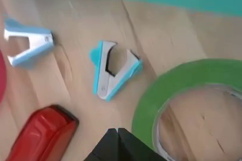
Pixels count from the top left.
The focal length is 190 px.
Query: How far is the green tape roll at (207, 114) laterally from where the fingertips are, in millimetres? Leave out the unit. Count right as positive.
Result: 85
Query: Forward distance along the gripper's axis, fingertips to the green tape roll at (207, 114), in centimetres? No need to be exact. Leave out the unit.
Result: 6
